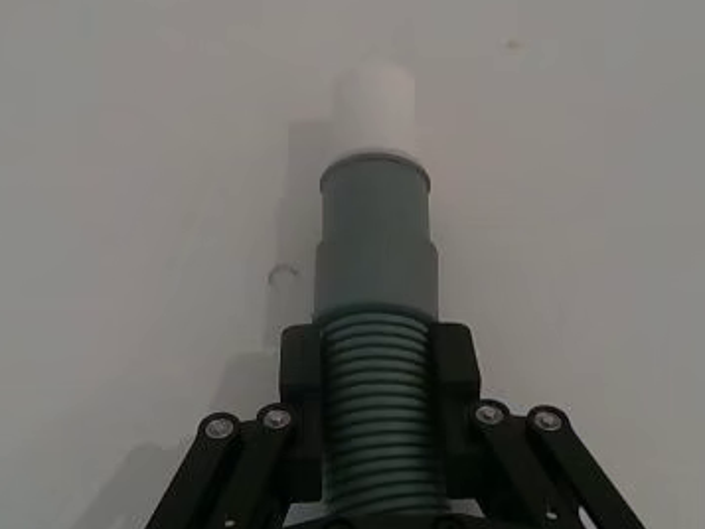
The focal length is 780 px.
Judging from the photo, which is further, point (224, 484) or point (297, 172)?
point (297, 172)

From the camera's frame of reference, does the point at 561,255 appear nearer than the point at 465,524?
No

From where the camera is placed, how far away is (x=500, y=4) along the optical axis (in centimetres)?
24.9

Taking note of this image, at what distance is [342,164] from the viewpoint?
0.186 m

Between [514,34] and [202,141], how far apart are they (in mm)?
103

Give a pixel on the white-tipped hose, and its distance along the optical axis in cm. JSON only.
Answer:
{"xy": [372, 231], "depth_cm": 17.5}

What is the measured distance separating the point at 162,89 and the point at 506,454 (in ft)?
0.542

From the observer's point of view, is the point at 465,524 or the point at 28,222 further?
the point at 28,222

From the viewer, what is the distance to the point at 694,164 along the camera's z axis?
21.5cm

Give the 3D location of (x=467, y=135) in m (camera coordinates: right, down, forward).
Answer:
(0.033, -0.038, 0.227)

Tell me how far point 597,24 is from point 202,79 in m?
0.125

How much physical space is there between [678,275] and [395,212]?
3.10 inches

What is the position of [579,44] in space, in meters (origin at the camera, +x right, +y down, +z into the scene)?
(0.070, -0.068, 0.239)

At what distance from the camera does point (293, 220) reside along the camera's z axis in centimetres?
22.3

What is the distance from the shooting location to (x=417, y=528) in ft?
0.379

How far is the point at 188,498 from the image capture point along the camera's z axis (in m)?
0.137

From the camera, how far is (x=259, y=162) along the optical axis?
0.233 metres

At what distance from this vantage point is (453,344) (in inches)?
6.36
